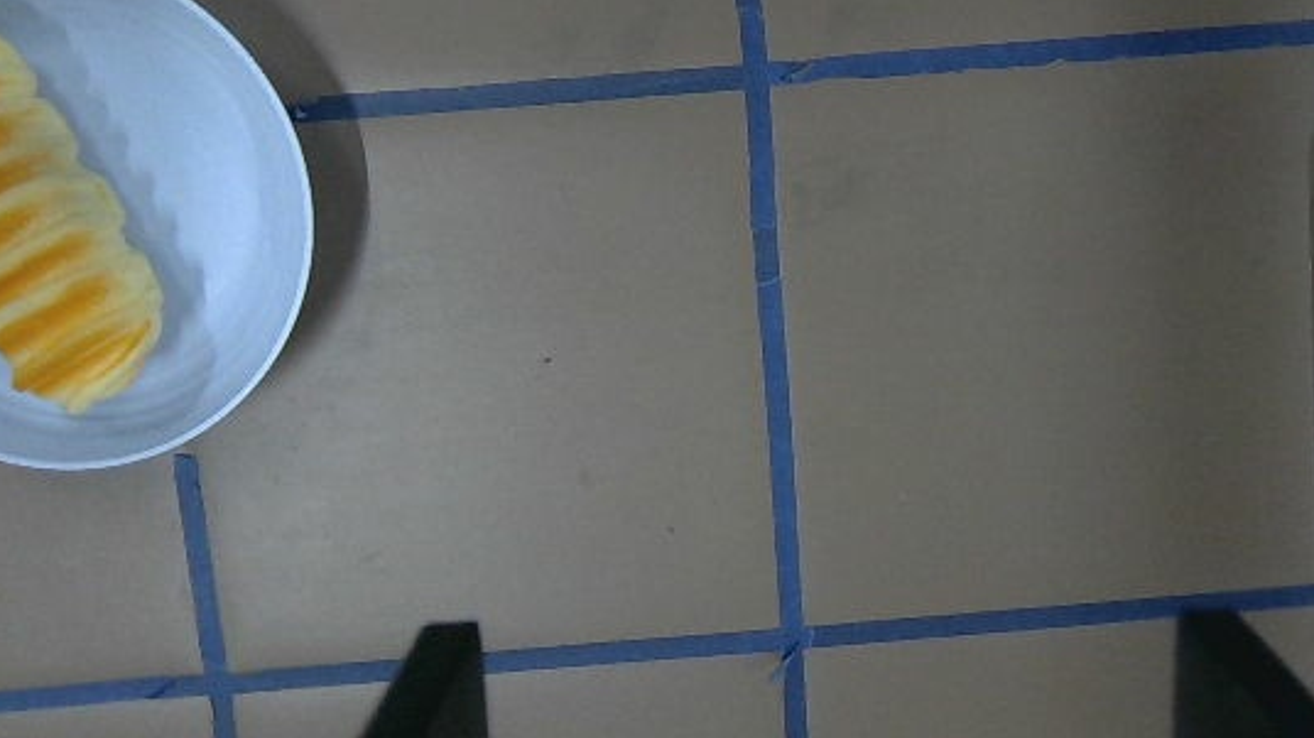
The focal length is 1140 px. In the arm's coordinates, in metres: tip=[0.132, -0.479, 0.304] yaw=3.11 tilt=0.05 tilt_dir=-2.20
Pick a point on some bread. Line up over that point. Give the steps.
Bread: pixel (55, 290)
Where the gripper would land: (754, 326)
Error right in the picture ≈ -0.258 m
Error up in the picture ≈ 0.025 m
Picture right, in the arm's axes = (cos(yaw), sin(yaw)) = (cos(3.11), sin(3.11)) = (-1.000, 0.032)
Picture up, in the arm's axes = (-sin(yaw), cos(yaw)) = (-0.032, -1.000)
Move = error right × picture right + error up × picture up = -0.258 × (-1.000, 0.032) + 0.025 × (-0.032, -1.000) = (0.257, -0.033) m
New position = tip + move = (0.132, -0.479) + (0.257, -0.033) = (0.389, -0.512) m
Distance to move = √(0.257² + (-0.033)²) = 0.259 m
Lined up before the move (within 0.02 m)? 0.259 ≥ 0.02, so no
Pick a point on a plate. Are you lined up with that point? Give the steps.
Plate: pixel (170, 106)
Where the gripper would land: (754, 326)
Error right in the picture ≈ -0.228 m
Error up in the picture ≈ 0.094 m
Picture right, in the arm's axes = (cos(yaw), sin(yaw)) = (cos(3.11), sin(3.11)) = (-1.000, 0.032)
Picture up, in the arm's axes = (-sin(yaw), cos(yaw)) = (-0.032, -1.000)
Move = error right × picture right + error up × picture up = -0.228 × (-1.000, 0.032) + 0.094 × (-0.032, -1.000) = (0.225, -0.101) m
New position = tip + move = (0.132, -0.479) + (0.225, -0.101) = (0.357, -0.580) m
Distance to move = √(0.225² + (-0.101)²) = 0.247 m
Lined up (within 0.02 m)? 0.247 ≥ 0.02, so no
